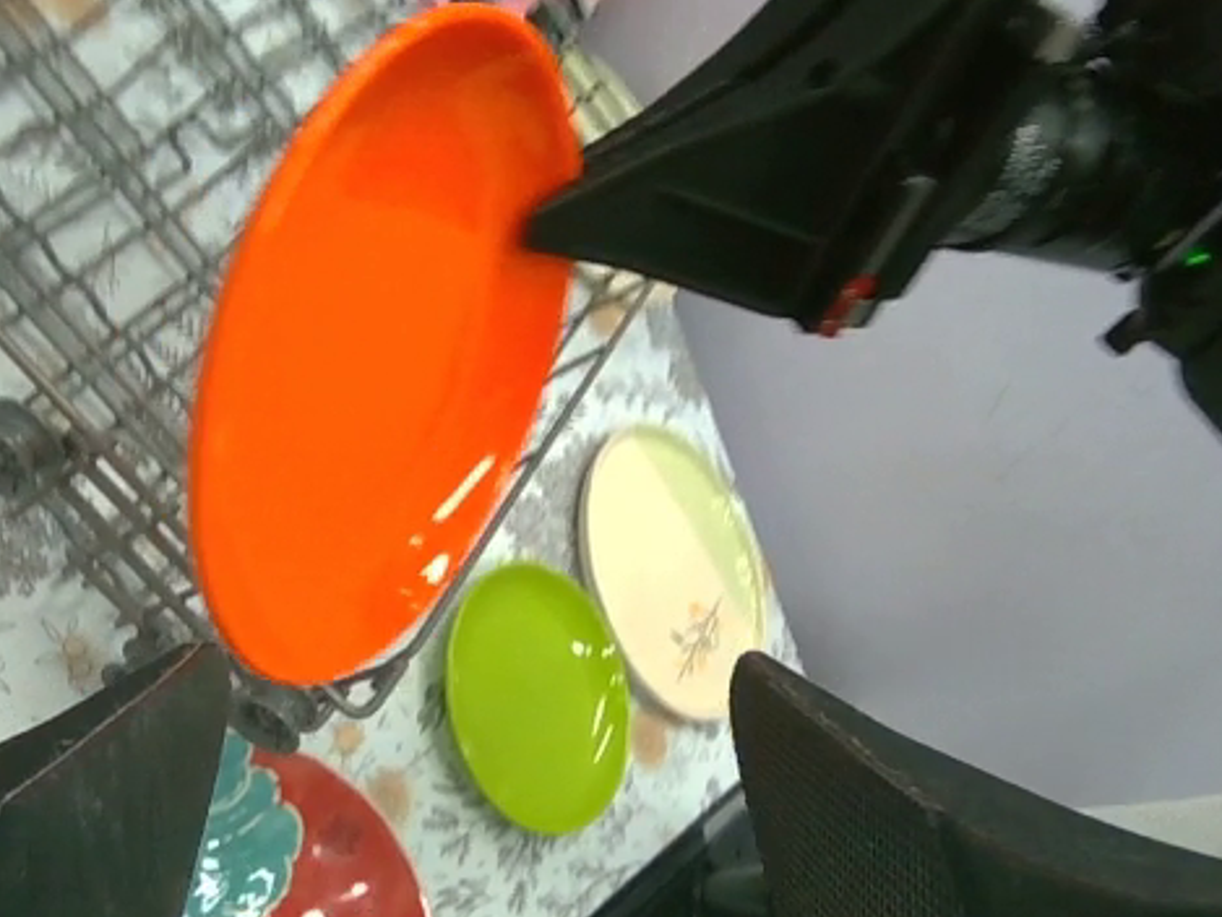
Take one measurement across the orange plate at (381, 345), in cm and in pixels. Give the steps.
Physical span ≈ 14.0 cm
Edges: (270, 675), (493, 8)
Span in the image = √((493 − 270)² + (675 − 8)²) = 703 px
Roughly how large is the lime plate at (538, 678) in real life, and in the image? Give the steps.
Physical span ≈ 14.8 cm
Edges: (536, 566), (536, 832)
Span in the image = 832 − 566 = 266 px
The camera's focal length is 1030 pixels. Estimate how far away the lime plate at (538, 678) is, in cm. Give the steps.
Depth = focal length × physical span ÷ span in the image = 1030 × 14.8 ÷ 266 = 57.3 cm
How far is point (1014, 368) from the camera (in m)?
0.729
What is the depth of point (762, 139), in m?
0.253
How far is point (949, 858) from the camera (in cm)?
7.7
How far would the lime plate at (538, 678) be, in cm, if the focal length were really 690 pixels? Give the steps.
Depth = focal length × physical span ÷ span in the image = 690 × 14.8 ÷ 266 = 38.4 cm
